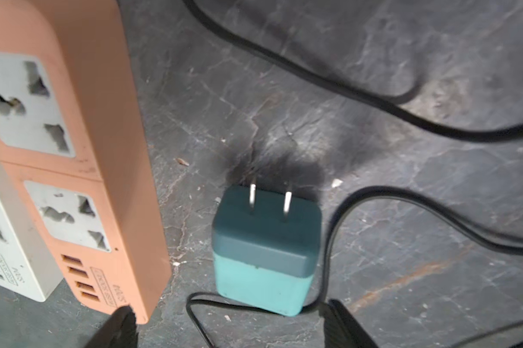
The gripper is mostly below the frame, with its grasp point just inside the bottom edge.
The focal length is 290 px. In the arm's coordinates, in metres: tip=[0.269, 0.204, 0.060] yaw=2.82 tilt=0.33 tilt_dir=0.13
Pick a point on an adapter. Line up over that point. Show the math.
Adapter: at (266, 246)
Spot straight below the gripper: (247, 267)
Error right in the image ~ 0.006 m
Error up in the image ~ 0.013 m
Image right, in the arm's axes = (cos(yaw), sin(yaw)) = (cos(2.82), sin(2.82)) = (-0.949, 0.316)
Image up, in the arm's axes = (-sin(yaw), cos(yaw)) = (-0.316, -0.949)
Move = error right * image right + error up * image up = 0.006 * (-0.949, 0.316) + 0.013 * (-0.316, -0.949) = (-0.010, -0.010) m
Goal = tip + move = (0.269, 0.204) + (-0.010, -0.010) = (0.259, 0.194) m
Distance to move = sqrt((-0.010)**2 + (-0.010)**2) = 0.014 m
Lined up already (within 0.02 m)? 0.014 < 0.02, so yes
